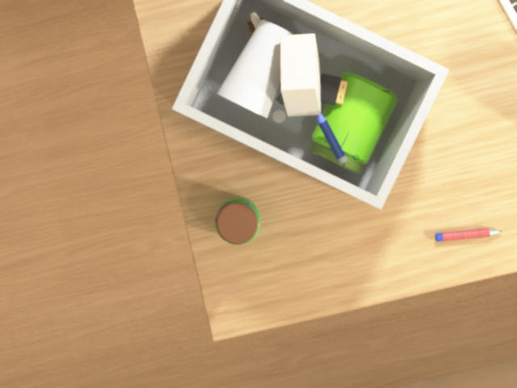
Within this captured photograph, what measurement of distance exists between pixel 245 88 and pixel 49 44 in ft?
3.866

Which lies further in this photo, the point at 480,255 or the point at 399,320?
the point at 399,320

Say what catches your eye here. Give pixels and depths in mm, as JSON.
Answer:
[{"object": "cup", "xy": [257, 70], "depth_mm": 1467}, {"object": "plug", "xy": [332, 89], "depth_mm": 1524}]

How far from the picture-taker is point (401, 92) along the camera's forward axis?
160.9cm

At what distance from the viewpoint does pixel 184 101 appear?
1442 mm

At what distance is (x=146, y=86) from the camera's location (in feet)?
8.333

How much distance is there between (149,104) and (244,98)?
1103mm

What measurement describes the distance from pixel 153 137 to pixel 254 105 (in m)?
1.101

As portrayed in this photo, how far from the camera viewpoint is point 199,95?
1.609 m

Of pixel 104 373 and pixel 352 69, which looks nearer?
pixel 352 69

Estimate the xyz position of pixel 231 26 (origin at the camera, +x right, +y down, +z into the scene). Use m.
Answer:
(-0.039, -0.240, 1.603)

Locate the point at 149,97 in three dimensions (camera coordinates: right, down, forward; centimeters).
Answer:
(-24.7, -21.9, 254.1)

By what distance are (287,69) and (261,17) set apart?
0.494 ft

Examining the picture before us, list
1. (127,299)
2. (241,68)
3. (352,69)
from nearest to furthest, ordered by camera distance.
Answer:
1. (241,68)
2. (352,69)
3. (127,299)

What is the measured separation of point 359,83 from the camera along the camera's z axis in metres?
1.525

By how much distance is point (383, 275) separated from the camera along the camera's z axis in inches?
63.99

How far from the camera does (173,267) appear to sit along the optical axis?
256.2 centimetres

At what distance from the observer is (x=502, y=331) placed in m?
2.570
